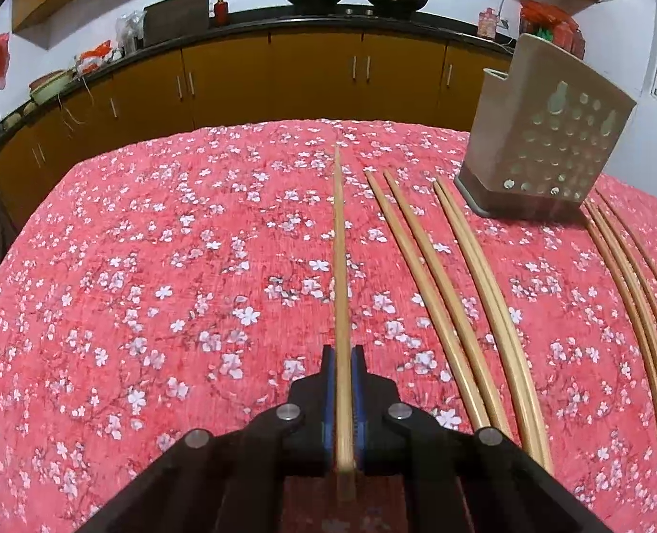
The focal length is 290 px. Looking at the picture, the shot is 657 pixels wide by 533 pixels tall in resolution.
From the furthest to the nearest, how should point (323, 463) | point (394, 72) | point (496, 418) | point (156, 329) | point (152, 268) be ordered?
point (394, 72), point (152, 268), point (156, 329), point (496, 418), point (323, 463)

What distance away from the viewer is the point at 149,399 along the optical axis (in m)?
0.111

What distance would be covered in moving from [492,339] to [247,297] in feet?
0.432

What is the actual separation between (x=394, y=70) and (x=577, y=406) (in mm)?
1352

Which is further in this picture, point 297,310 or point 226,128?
point 226,128

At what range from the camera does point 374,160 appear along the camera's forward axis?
249mm

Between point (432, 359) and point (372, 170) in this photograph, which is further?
point (372, 170)

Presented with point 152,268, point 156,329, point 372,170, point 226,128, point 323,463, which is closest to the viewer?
point 323,463

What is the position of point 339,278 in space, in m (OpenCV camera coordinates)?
(0.006, 0.006, 0.152)

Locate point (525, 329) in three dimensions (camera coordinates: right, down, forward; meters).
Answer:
(0.111, 0.034, 0.136)

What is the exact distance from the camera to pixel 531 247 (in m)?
0.182

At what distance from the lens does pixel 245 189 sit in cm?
21.9

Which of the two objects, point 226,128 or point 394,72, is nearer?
point 226,128

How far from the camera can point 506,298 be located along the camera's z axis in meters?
0.152

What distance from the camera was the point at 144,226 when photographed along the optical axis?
0.194 m

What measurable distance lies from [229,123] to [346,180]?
3.996ft

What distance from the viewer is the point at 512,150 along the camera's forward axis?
0.526 feet

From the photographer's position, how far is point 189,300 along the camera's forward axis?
0.149m

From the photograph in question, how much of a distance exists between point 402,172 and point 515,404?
199mm

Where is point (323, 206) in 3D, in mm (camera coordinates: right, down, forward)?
(-3, -43, 204)

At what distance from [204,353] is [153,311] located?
1.75 inches

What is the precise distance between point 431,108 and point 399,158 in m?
1.229

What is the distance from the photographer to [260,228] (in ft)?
0.617
